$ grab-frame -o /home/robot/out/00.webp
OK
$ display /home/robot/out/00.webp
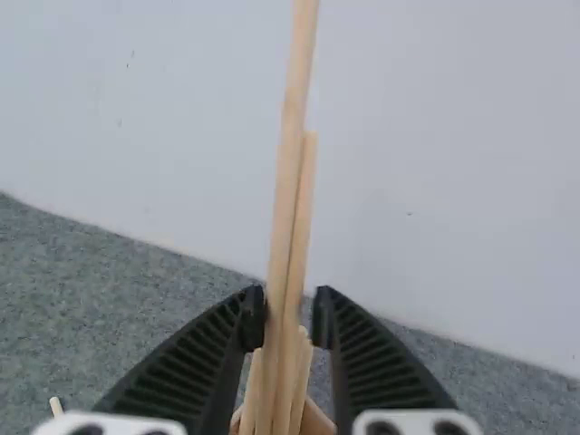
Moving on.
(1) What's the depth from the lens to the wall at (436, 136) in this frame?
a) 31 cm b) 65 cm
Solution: a)
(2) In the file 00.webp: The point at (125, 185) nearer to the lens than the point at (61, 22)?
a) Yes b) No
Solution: b)
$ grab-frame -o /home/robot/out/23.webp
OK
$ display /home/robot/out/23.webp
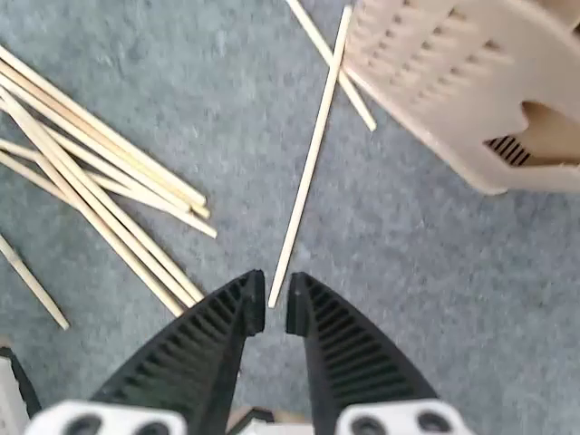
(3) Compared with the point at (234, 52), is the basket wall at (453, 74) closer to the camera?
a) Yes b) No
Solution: a)
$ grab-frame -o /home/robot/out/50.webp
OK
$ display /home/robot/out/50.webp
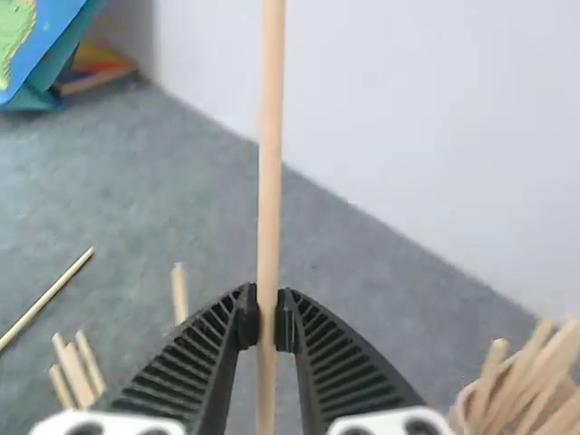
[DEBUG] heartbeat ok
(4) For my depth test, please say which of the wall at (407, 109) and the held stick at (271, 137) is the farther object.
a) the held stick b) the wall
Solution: b)
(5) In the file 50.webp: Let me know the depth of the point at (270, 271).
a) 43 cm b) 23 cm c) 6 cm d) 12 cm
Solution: d)
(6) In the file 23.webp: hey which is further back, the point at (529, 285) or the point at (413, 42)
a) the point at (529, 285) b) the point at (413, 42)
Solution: a)
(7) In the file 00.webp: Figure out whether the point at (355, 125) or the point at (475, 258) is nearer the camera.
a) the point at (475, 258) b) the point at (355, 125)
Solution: b)
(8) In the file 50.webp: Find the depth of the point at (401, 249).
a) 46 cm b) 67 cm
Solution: a)
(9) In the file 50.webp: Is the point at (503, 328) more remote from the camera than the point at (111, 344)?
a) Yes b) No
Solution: a)
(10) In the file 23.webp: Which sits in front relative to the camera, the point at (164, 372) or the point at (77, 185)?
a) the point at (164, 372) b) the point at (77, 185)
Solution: a)
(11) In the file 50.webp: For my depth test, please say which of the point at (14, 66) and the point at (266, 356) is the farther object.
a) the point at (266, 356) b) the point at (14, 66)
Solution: b)
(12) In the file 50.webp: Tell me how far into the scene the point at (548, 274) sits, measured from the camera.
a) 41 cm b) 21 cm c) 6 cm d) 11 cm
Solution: a)
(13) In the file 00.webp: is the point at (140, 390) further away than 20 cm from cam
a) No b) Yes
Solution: a)
